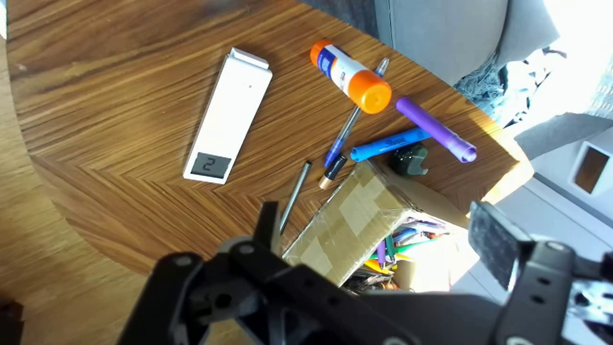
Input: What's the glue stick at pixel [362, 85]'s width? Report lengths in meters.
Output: Roughly 0.026 meters
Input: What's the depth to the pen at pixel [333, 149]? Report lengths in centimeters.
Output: Roughly 41.9 centimeters
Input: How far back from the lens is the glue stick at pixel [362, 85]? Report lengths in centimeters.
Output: Roughly 27.2 centimeters
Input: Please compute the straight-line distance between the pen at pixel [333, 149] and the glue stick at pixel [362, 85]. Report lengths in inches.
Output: Roughly 6.0 inches
